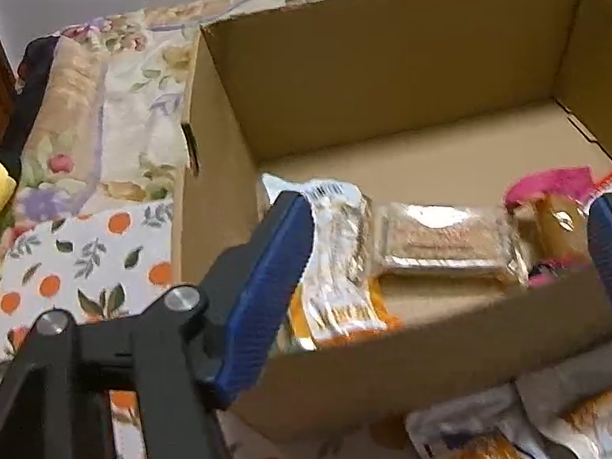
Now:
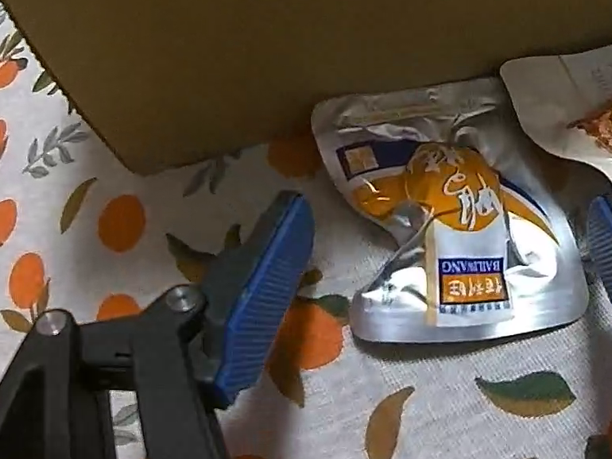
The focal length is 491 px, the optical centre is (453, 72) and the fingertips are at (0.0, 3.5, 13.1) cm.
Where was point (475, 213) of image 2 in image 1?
out of view
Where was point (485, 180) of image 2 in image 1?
[508, 453]
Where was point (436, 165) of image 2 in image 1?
[482, 450]
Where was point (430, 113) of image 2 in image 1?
[474, 411]
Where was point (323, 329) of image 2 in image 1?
out of view
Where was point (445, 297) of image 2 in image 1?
out of view
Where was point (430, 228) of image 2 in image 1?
out of view
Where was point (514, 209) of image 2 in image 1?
out of view
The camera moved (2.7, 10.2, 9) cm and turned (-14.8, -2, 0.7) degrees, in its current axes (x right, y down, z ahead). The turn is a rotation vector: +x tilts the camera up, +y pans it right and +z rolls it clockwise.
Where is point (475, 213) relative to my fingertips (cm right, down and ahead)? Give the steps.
Match in image 1: out of view, so can't triangulate
Depth ≈ 12.4 cm
Right of the camera = (x - centre x) × depth / focal length = (475 - 453) × 12.4 / 491 = 0.6 cm
Down from the camera = (y - centre y) × depth / focal length = (213 - 72) × 12.4 / 491 = 3.6 cm
From the fingertips = (right, down, depth) - fingertips = (0.6, 3.6, 12.4) - (0.0, 3.5, 13.1) = (0.6, 0.1, -0.7) cm
Is that point where the fingertips would close? yes
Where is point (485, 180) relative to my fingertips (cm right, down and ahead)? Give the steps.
Match in image 1: (508, 453)
Lens distortion: too large to triangulate
Depth ≈ 13.2 cm
Right of the camera = (x - centre x) × depth / focal length = (485 - 453) × 13.2 / 491 = 0.9 cm
Down from the camera = (y - centre y) × depth / focal length = (180 - 72) × 13.2 / 491 = 2.9 cm
From the fingertips = (right, down, depth) - fingertips = (0.9, 2.9, 13.2) - (0.0, 3.5, 13.1) = (0.9, -0.6, 0.1) cm
Is that point where the fingertips would close? yes
